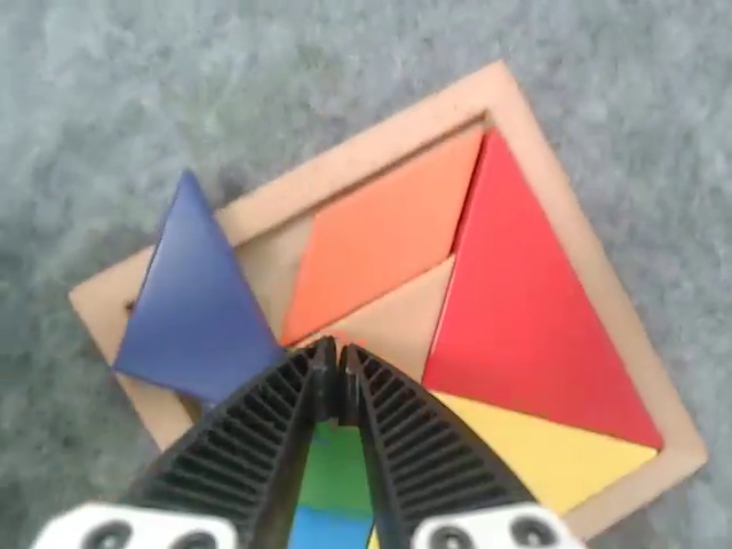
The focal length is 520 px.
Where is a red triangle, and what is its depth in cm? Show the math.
Location: (522, 343)
Opposite edges: (425, 368), (581, 287)
Size in the image = √((581 − 425)² + (368 − 287)²) = 176 px
Physical size ≈ 4.6 cm
Depth = focal length × physical size / size in the image = 520 × 4.6 / 176 = 13.6 cm
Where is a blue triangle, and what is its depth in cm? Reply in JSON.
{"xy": [199, 337], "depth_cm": 12.1}
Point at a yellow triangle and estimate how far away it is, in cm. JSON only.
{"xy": [565, 463], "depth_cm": 13.7}
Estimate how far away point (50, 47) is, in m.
0.130
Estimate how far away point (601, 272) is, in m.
0.137
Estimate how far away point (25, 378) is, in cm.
13.1
